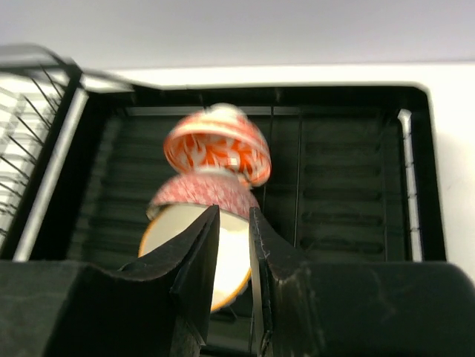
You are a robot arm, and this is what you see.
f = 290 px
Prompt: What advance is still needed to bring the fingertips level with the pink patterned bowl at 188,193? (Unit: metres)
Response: 0.064 metres.

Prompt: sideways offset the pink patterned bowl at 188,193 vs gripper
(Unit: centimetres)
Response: 4.1 centimetres to the left.

